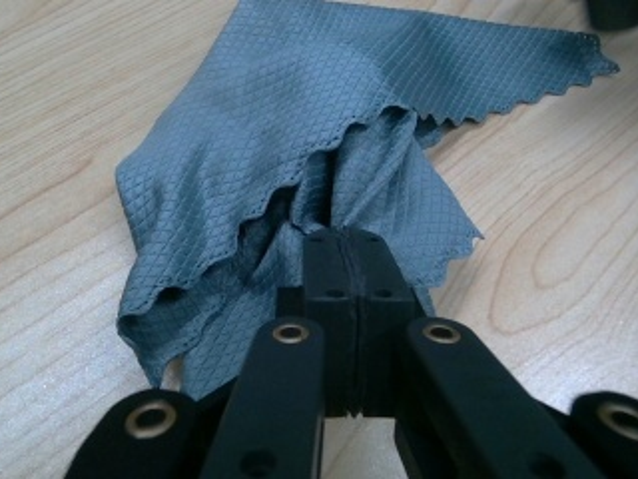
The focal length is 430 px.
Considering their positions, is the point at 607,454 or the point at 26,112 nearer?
the point at 607,454

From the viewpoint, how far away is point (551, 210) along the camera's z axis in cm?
14.8

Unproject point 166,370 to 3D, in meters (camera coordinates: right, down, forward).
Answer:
(-0.035, 0.030, 0.097)

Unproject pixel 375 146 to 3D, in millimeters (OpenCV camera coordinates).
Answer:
(15, -26, 120)

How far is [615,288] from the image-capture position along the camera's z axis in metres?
0.136

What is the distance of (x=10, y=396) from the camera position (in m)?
0.108

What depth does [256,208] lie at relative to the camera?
104mm

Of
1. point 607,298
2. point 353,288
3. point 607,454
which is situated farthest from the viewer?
point 607,298

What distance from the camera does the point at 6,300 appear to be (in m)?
0.119

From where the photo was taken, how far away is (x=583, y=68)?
18.0 centimetres

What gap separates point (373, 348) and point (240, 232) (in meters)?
0.050

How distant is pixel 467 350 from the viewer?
0.220 feet

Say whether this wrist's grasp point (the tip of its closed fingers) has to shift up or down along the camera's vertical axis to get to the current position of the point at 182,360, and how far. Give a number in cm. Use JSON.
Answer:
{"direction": "down", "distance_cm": 2.1}

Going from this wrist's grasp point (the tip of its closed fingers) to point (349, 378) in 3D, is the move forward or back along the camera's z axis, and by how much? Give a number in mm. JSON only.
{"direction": "back", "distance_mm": 36}

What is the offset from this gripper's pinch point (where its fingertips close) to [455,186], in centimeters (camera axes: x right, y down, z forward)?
(4.2, -2.4, 3.6)

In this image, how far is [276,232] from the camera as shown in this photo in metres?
0.114

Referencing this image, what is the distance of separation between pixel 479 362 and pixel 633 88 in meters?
0.172

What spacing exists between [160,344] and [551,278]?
115 millimetres

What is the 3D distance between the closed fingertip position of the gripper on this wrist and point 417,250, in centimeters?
2.1

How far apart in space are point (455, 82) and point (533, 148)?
0.037 m

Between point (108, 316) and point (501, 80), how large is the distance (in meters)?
0.164

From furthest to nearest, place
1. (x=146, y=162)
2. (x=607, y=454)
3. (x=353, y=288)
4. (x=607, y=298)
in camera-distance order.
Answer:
(x=607, y=298)
(x=146, y=162)
(x=353, y=288)
(x=607, y=454)

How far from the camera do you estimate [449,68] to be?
0.166m

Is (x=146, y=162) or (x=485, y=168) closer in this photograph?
(x=146, y=162)

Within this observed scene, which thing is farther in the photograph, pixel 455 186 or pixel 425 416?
pixel 455 186

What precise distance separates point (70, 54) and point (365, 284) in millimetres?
159

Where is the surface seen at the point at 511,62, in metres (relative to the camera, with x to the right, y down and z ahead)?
(0.076, -0.070, 0.175)
